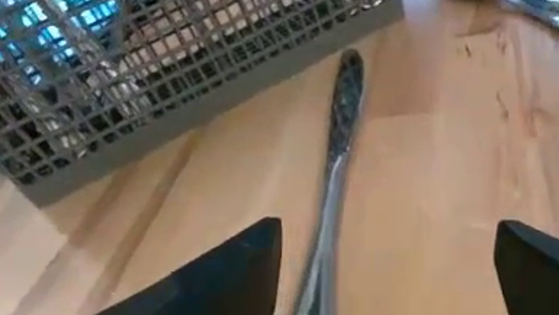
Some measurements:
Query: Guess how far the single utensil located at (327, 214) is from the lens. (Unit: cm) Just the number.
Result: 24.0
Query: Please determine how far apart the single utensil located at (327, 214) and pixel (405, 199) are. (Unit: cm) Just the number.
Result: 4.0
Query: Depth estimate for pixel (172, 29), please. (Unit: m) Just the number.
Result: 0.327
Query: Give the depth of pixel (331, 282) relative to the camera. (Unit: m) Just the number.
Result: 0.209
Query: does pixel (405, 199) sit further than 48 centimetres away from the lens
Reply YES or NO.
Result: NO.
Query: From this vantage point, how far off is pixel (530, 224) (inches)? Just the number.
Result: 7.5
